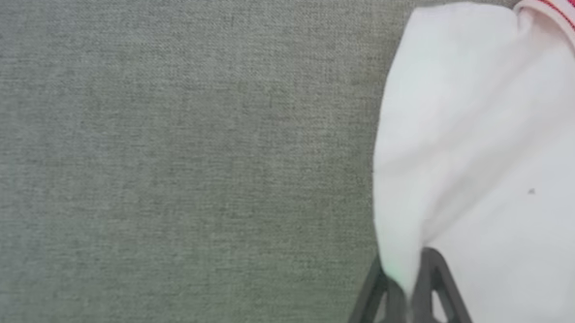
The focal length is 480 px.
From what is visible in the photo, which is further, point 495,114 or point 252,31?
point 252,31

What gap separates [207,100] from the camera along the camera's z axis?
170 mm

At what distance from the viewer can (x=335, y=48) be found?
0.551 ft

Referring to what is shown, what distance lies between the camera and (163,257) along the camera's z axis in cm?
16.0

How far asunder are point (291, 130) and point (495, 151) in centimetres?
6.7

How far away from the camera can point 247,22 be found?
17.6 cm

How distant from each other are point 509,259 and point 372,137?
2.35 inches

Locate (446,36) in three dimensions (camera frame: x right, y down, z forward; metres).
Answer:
(0.048, -0.039, 0.142)

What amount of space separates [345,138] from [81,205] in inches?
3.33

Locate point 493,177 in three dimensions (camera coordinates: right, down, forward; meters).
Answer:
(0.059, 0.004, 0.130)

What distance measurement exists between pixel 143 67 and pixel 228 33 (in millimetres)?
30

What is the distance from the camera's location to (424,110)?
0.439 feet

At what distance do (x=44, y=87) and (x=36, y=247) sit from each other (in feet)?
0.17

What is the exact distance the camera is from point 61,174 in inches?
6.76

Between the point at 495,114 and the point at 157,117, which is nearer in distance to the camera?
the point at 495,114

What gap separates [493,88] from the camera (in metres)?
0.14

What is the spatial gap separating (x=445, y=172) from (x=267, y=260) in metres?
0.06

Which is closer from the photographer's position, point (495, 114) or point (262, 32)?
point (495, 114)

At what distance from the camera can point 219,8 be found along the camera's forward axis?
0.586 feet

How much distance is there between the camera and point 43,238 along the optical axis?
0.17 meters

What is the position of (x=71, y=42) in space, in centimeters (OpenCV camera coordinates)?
(-7.1, -4.0, 18.5)
